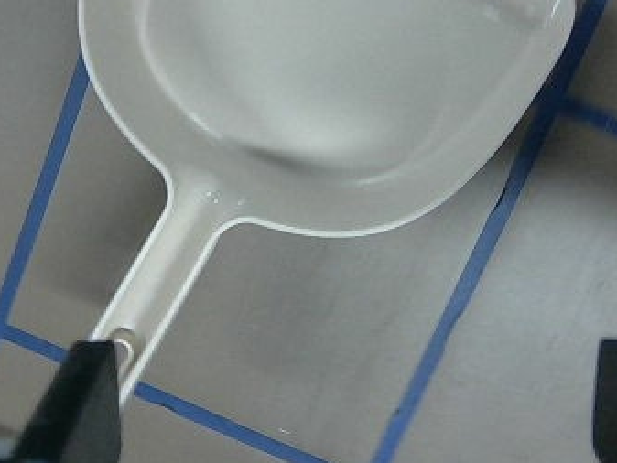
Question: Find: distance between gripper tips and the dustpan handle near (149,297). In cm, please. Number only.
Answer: 25.2

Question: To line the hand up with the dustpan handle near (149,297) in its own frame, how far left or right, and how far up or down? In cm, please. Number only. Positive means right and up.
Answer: (-8.5, -8.0)

